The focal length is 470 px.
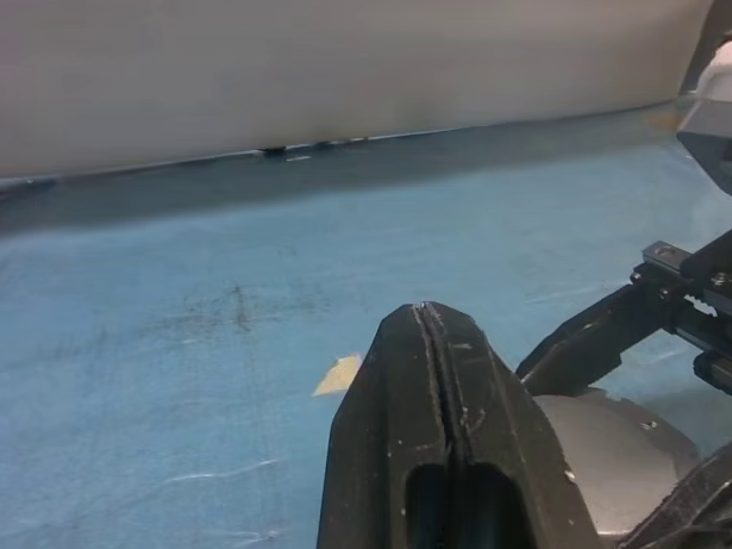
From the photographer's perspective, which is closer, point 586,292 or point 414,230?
point 586,292

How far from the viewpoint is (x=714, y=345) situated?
159 millimetres

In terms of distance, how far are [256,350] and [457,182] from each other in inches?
12.80

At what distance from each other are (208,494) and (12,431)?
0.12 m

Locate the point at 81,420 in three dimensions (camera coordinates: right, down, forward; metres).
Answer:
(-0.141, 0.073, 0.231)

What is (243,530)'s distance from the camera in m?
0.18

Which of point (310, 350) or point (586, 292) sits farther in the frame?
point (586, 292)

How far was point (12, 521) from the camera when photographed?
0.18 m

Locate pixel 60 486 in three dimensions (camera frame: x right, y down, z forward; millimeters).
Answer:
(-131, 91, 198)

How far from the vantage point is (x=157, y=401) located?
0.789 ft

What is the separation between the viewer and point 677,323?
0.548ft

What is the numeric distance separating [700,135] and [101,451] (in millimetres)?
260

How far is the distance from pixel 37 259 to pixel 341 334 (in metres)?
0.30

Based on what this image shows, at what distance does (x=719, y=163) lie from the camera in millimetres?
129

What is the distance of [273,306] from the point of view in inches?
12.38

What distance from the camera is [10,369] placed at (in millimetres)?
270

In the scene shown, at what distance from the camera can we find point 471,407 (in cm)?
6.6

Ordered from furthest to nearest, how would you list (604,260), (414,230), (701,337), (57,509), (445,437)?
(414,230) > (604,260) > (57,509) > (701,337) > (445,437)

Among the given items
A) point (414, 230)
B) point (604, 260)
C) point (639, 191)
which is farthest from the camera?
point (639, 191)

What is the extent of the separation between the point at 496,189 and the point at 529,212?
0.223 feet

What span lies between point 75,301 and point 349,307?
19.9 centimetres

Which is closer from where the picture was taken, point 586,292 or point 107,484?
point 107,484

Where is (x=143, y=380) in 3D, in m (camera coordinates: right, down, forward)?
(-0.122, 0.058, 0.255)
